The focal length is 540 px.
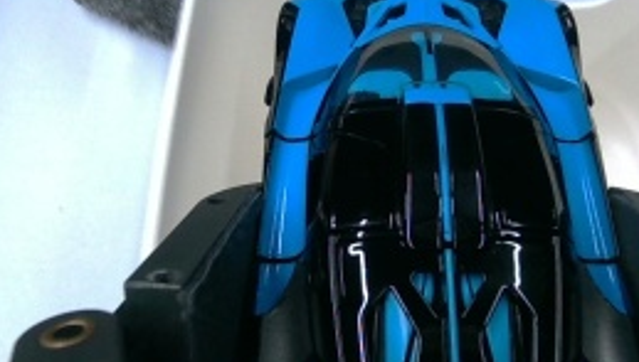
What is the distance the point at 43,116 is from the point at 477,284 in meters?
0.298

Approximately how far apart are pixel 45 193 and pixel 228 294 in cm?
25.5

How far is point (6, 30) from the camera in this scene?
33.8 centimetres

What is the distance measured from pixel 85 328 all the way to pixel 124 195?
0.233 metres

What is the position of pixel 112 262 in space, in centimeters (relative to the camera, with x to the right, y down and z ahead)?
(-10.1, 4.0, 27.6)

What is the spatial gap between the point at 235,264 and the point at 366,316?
0.020 metres

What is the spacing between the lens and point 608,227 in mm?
82

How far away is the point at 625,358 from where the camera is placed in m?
0.071

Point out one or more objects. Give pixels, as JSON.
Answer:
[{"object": "car", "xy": [437, 153]}]

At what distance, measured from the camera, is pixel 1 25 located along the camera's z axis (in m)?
0.340

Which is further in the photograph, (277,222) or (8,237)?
(8,237)

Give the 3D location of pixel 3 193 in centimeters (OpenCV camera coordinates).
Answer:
(-16.4, 0.6, 30.0)

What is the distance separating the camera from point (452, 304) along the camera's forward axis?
0.075 meters

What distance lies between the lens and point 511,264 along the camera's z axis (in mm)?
77

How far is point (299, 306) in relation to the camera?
0.080 metres

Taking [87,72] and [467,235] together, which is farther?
[87,72]

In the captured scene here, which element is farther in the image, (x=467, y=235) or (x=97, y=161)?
(x=97, y=161)

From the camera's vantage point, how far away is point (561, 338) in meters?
0.073
